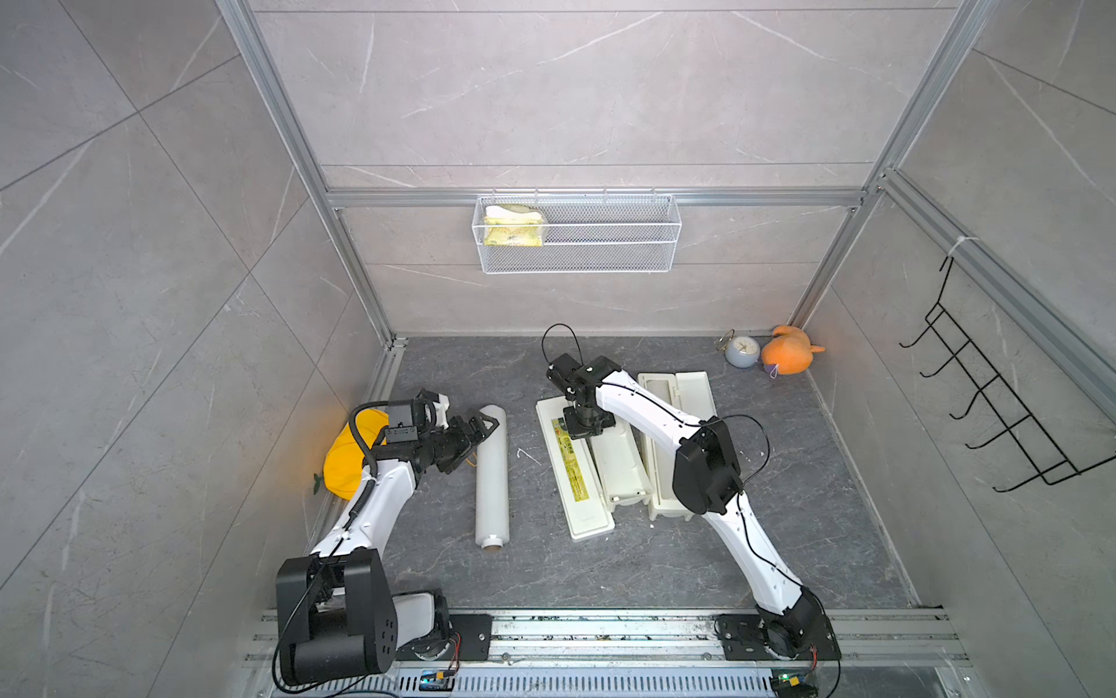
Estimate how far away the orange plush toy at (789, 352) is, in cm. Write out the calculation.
True size ≈ 11.5 cm
Edges: (771, 336), (807, 367)
Apparent size = sqrt((807 - 771)^2 + (367 - 336)^2) = 48 px
Focal length ≈ 420 px
Depth = focal length * true size / apparent size = 420 * 11.5 / 48 = 100.6 cm
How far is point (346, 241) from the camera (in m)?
1.01
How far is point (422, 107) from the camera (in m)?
0.81
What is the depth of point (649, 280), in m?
1.12
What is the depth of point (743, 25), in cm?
71.6
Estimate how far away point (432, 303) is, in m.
1.19
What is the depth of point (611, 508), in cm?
85.9
